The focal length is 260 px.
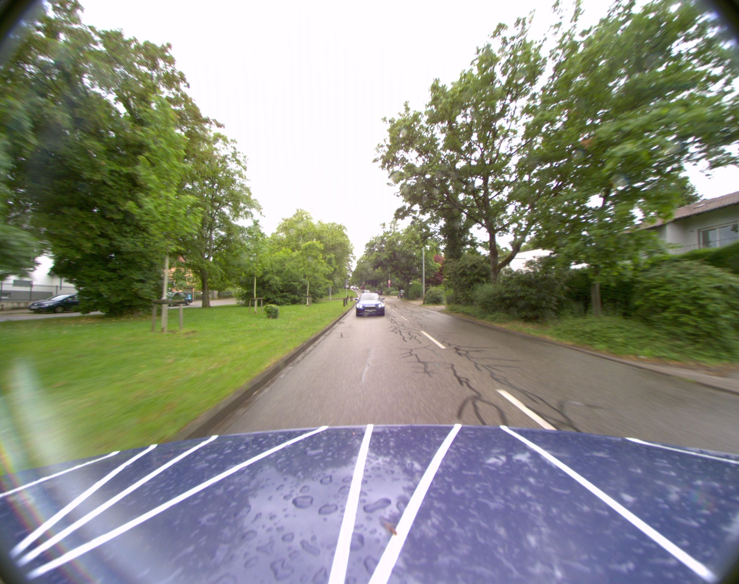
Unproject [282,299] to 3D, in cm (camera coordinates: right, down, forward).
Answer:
(-983, 52, 2873)

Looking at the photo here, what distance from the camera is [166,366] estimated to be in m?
5.31

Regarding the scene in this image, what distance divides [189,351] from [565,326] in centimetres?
1134

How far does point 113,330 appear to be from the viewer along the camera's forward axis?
10149 millimetres

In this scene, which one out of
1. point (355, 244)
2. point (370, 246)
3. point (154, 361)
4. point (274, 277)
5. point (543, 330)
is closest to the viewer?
point (154, 361)

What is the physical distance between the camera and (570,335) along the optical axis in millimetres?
8386

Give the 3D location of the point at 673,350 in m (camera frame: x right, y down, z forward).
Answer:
(6.99, 1.29, 6.00)

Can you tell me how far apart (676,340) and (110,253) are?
21197mm

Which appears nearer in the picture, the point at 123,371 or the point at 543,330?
the point at 123,371

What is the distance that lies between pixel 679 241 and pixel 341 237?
4038cm

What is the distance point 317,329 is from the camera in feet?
34.5

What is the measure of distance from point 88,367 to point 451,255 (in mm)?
19595

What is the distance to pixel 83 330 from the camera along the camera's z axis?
985 centimetres

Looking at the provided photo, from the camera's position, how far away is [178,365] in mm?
5447

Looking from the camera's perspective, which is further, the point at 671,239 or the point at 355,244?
the point at 355,244

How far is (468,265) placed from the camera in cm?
1719

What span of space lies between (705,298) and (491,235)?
31.8 ft

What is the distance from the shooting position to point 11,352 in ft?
20.5

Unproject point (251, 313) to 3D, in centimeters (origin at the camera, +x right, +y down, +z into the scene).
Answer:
(-797, 122, 1738)

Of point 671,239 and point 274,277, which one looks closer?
point 671,239

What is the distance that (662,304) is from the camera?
6.17 meters

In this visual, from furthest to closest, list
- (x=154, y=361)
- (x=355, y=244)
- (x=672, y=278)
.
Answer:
1. (x=355, y=244)
2. (x=672, y=278)
3. (x=154, y=361)

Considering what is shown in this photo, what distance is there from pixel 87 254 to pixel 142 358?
11623mm
